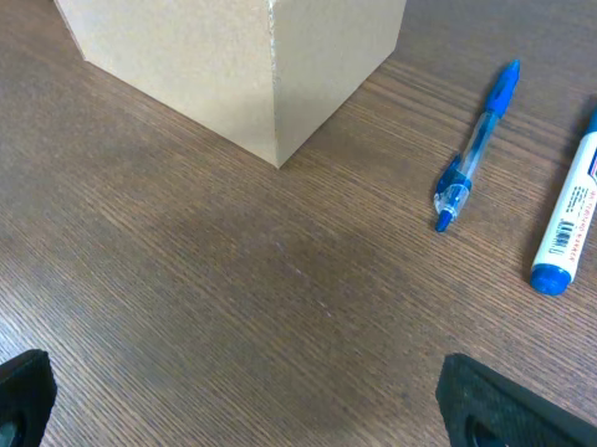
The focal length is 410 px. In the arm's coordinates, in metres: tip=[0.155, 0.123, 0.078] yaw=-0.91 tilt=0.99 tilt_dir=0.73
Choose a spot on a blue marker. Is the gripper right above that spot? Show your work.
Blue marker: pixel (556, 261)
Going straight down, the gripper lands at: (268, 415)
Gap right in the image ≈ 0.131 m
Gap up in the image ≈ 0.061 m
Image right, in the arm's axes = (cos(yaw), sin(yaw)) = (cos(-0.91), sin(-0.91)) = (0.614, -0.790)
Image up, in the arm's axes = (-sin(yaw), cos(yaw)) = (0.790, 0.614)
Move = gap right × image right + gap up × image up = 0.131 × (0.614, -0.790) + 0.061 × (0.790, 0.614) = (0.129, -0.066) m
Target = tip + move = (0.155, 0.123) + (0.129, -0.066) = (0.284, 0.057) m
Length of the move = √(0.129² + (-0.066)²) = 0.145 m
Lined up (within 0.02 m)? 0.145 ≥ 0.02, so no
